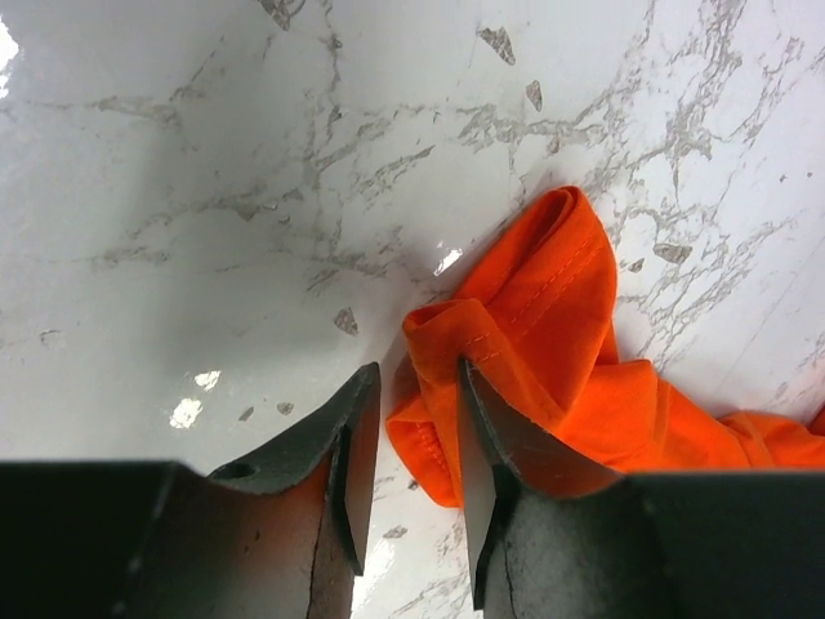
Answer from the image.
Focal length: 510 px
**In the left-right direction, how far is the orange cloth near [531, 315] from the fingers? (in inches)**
Right 1.5 inches.

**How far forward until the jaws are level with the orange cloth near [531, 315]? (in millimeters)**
27 millimeters.

